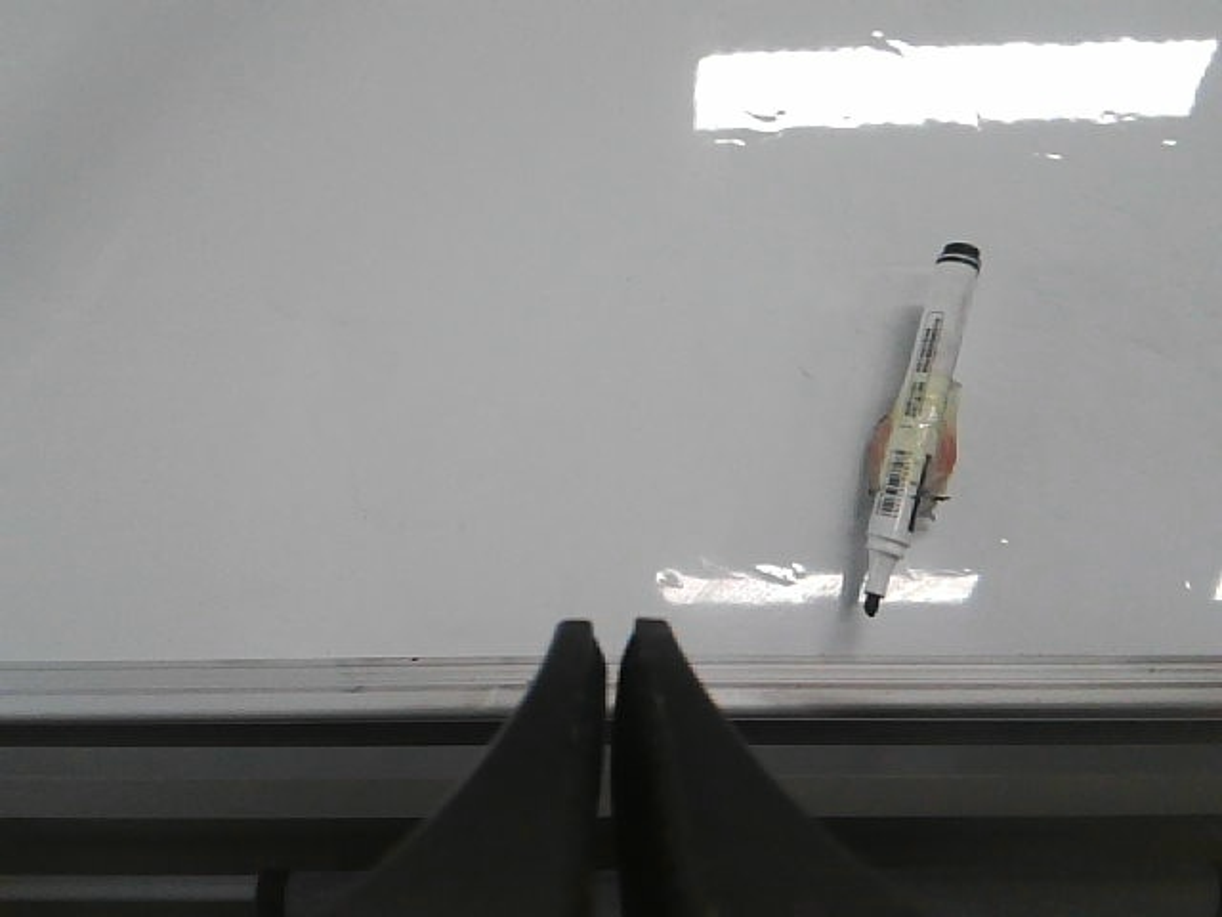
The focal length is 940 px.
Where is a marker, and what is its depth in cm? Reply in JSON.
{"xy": [913, 438], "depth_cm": 32.6}
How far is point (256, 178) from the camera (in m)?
0.37
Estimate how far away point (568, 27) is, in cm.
39.2
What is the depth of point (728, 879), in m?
0.07
